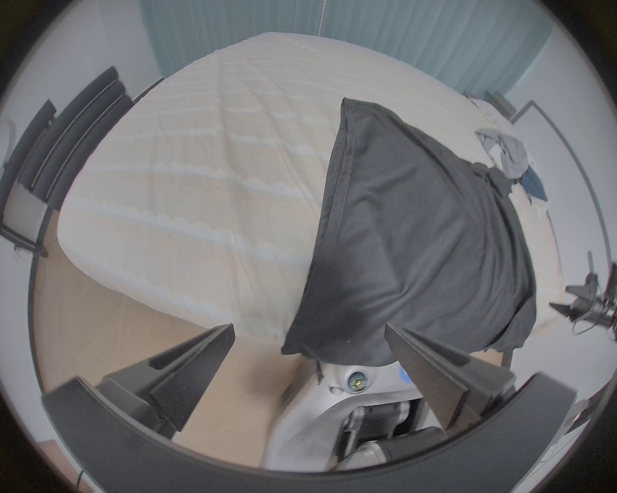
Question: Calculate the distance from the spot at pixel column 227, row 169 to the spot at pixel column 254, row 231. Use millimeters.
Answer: I get 93 millimeters.

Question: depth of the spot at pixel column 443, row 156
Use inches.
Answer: The camera is 9.8 inches from the spot at pixel column 443, row 156.

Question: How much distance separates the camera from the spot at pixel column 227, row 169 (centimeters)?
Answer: Its depth is about 18.0 centimeters.

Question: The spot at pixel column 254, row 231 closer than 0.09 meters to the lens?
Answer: no

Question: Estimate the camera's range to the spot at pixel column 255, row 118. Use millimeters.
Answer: Roughly 214 millimeters from the viewpoint.

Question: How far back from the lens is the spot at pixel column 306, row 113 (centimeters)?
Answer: The camera is 23.1 centimeters from the spot at pixel column 306, row 113.

